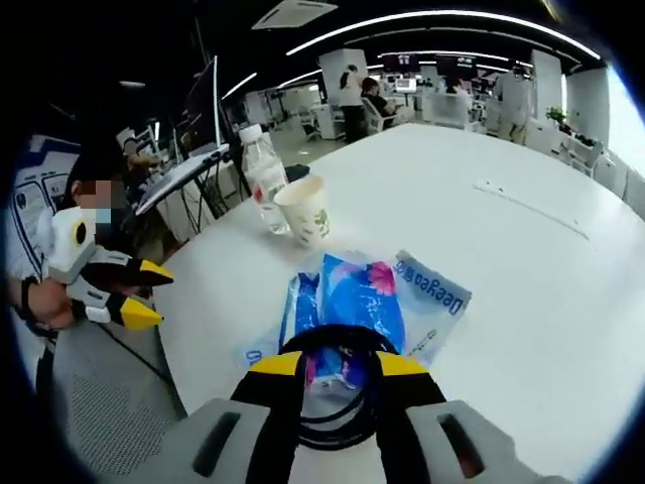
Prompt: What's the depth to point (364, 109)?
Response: 260.7 cm

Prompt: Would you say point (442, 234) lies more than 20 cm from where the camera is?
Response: Yes

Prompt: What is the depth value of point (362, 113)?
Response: 266.7 cm

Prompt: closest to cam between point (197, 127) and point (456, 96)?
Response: Point (197, 127)

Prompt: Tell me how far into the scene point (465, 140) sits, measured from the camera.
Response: 59.2 cm

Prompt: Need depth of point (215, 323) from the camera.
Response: 23.3 cm

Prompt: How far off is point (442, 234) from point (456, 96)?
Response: 242.4 cm

